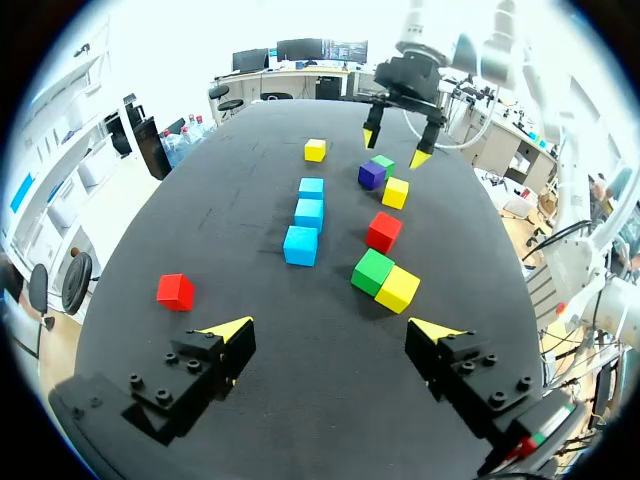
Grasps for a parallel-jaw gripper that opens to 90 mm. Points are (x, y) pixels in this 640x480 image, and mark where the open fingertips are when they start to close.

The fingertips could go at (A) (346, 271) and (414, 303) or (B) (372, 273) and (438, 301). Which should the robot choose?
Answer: A

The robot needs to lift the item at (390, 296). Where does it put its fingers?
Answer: [[345, 267], [417, 305]]

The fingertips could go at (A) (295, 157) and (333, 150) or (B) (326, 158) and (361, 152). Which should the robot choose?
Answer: A

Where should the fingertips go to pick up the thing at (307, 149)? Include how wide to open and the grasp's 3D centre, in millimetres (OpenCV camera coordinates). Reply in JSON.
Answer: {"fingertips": [[303, 152], [329, 156]], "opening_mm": 51, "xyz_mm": [-25, -164, 359]}

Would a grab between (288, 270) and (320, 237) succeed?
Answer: Yes

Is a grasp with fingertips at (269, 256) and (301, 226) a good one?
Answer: No

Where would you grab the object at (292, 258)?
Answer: [[278, 248], [326, 252]]

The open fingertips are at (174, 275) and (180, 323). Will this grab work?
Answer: Yes

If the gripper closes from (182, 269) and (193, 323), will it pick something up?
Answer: Yes

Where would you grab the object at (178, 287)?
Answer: [[175, 325], [185, 270]]

